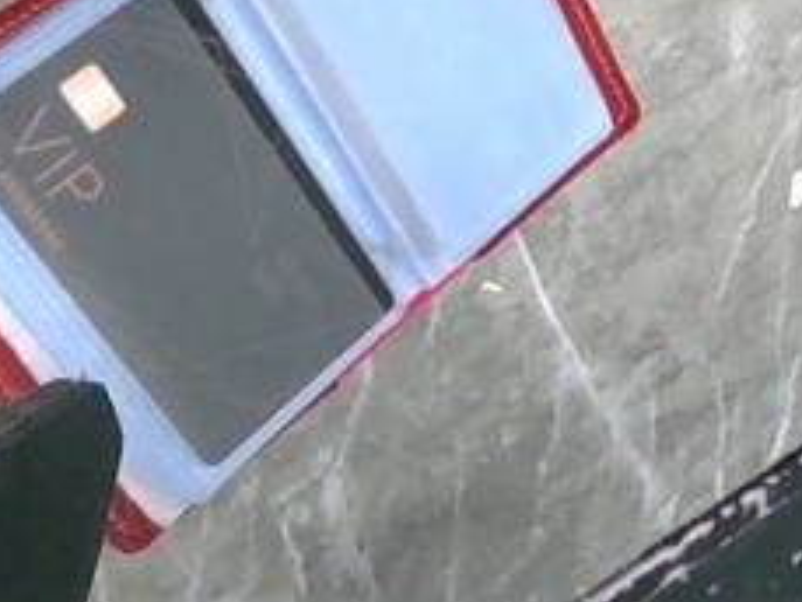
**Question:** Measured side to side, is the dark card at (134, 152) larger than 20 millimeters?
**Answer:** yes

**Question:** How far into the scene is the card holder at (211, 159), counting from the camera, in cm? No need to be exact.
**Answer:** 27 centimeters

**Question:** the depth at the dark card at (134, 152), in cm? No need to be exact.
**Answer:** 26 centimeters

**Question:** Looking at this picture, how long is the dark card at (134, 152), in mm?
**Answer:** 83 millimeters

